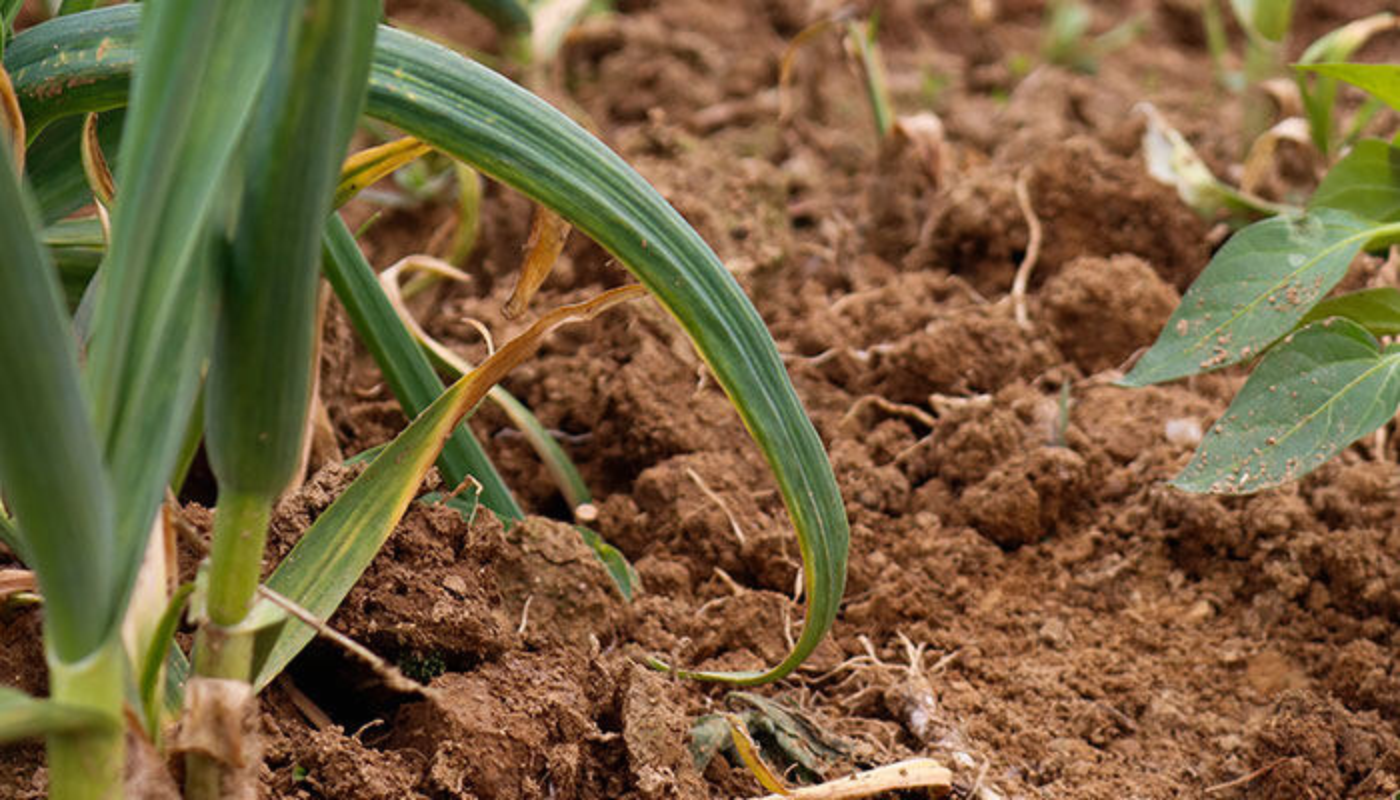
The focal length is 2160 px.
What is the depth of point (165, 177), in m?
0.414
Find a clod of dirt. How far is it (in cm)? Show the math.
Pixel: (1067, 215)
Edges: (923, 231), (1195, 215)
Apparent span = sqrt((1195 - 923)**2 + (231 - 215)**2) = 272 px
True span ~ 9.5 cm
Distance from the camera = focal length * true span / apparent span = 2160 * 9.5 / 272 = 75.4 cm
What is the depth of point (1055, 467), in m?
0.637
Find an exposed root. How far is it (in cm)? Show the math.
Pixel: (1029, 249)
Edges: (1023, 329), (1029, 167)
Apparent span = sqrt((1029 - 1023)**2 + (329 - 167)**2) = 162 px
True span ~ 5.5 cm
Distance from the camera = focal length * true span / apparent span = 2160 * 5.5 / 162 = 73.3 cm
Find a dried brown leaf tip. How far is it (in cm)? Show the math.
Pixel: (537, 259)
Edges: (513, 319), (557, 215)
Apparent span = sqrt((557 - 513)**2 + (319 - 215)**2) = 113 px
True span ~ 2.7 cm
Distance from the camera = focal length * true span / apparent span = 2160 * 2.7 / 113 = 51.6 cm
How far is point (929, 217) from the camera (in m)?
0.773
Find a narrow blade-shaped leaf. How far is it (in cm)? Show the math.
Pixel: (653, 259)
Edges: (395, 31), (845, 577)
Apparent span = sqrt((845 - 395)**2 + (577 - 31)**2) = 708 px
True span ~ 15.9 cm
Distance from the camera = focal length * true span / apparent span = 2160 * 15.9 / 708 = 48.5 cm
